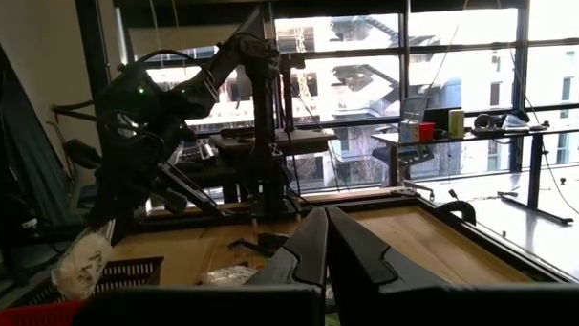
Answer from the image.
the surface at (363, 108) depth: 137.9 in
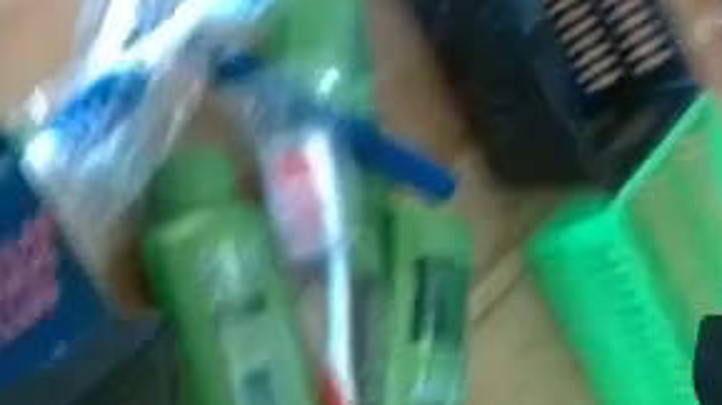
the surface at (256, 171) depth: 10.1 in
